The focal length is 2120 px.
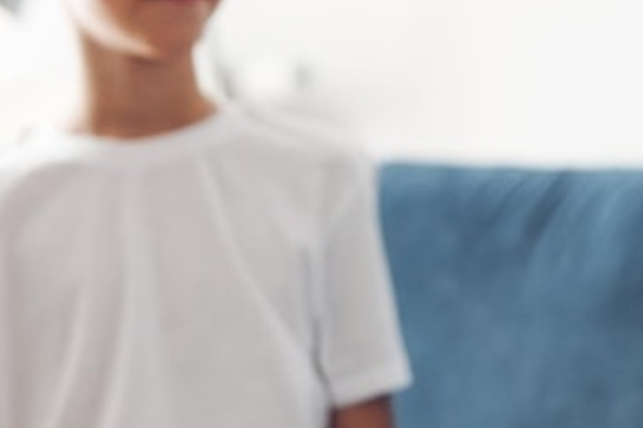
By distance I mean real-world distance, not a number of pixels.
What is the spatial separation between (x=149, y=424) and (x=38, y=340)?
0.13 metres

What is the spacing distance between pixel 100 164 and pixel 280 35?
3.50 feet

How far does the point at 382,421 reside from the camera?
185 centimetres

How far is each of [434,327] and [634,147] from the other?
395mm

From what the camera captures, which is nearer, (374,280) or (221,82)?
(374,280)

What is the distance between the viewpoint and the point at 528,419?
199cm

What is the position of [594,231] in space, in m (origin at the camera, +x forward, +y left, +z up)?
(1.98, -0.26, -0.02)

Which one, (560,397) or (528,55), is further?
(528,55)

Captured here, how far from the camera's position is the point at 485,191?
211 centimetres

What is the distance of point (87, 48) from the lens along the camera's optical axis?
6.30 feet

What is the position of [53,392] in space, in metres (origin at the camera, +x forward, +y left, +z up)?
(1.82, 0.23, -0.15)

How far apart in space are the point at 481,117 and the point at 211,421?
2.90 feet

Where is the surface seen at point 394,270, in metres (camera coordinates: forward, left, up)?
(2.16, -0.07, -0.06)

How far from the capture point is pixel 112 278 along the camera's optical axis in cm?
184

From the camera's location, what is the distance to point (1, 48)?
11.4 feet

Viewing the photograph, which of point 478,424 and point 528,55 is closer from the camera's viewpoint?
point 478,424

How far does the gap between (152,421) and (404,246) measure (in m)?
0.46

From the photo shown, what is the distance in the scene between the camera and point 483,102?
2576 mm

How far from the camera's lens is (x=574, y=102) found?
95.8 inches

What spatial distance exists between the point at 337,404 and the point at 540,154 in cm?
72

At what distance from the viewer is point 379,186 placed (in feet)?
7.29
